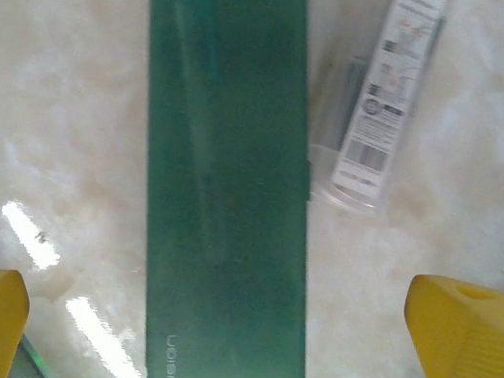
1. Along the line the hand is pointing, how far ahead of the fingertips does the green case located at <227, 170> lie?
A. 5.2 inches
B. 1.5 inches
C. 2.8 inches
C
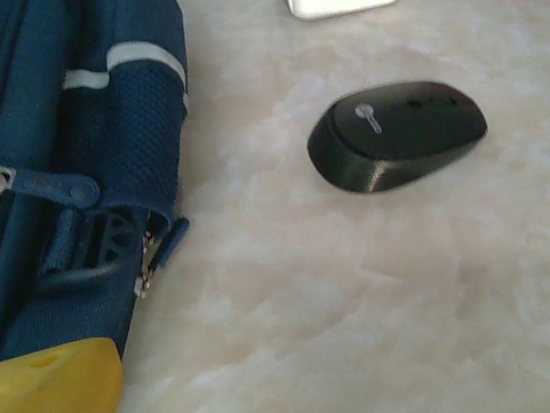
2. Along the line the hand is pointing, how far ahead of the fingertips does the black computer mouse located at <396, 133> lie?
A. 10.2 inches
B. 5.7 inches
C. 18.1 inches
B
